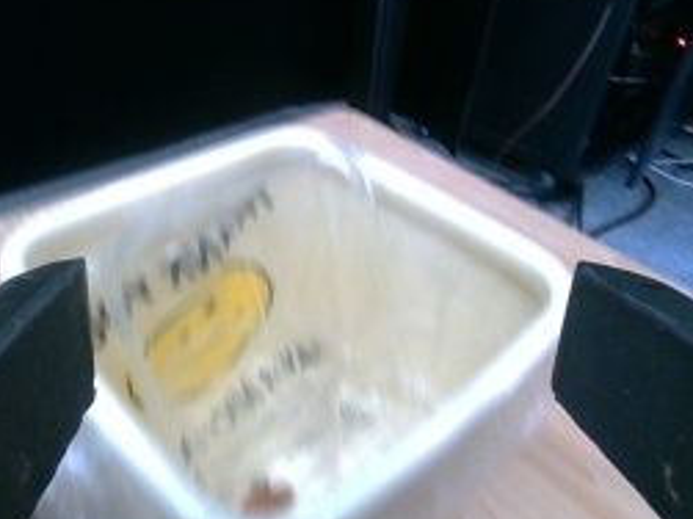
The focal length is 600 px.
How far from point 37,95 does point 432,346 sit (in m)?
1.103

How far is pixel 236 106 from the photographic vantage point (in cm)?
142.9

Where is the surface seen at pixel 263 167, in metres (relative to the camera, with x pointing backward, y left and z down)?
(-0.277, 0.039, -0.043)

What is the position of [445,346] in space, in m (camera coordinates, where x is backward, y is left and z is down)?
(-0.271, -0.042, 0.038)

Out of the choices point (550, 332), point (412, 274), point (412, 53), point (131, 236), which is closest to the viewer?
point (550, 332)

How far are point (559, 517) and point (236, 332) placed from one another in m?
0.184

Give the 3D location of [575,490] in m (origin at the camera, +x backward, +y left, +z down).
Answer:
(-0.319, -0.114, 0.117)

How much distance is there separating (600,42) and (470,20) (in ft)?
0.888

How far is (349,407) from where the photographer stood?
32.7 cm

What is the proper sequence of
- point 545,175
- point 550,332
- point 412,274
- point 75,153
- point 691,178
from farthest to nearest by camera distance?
1. point 691,178
2. point 545,175
3. point 75,153
4. point 412,274
5. point 550,332

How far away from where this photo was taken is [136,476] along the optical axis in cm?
14.2

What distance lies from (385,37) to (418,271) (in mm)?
1300

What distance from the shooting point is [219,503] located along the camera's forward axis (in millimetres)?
280

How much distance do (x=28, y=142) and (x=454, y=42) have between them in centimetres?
95.2

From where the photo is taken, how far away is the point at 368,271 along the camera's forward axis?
290mm

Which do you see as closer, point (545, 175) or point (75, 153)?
point (75, 153)

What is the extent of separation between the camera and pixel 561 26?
1.327 meters

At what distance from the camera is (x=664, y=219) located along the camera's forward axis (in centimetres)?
167.8

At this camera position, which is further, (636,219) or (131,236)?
(636,219)

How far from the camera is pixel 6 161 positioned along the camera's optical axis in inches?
44.44

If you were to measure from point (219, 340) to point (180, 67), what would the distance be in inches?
43.78

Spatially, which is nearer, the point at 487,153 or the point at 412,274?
the point at 412,274

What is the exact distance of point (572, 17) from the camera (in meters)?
1.311
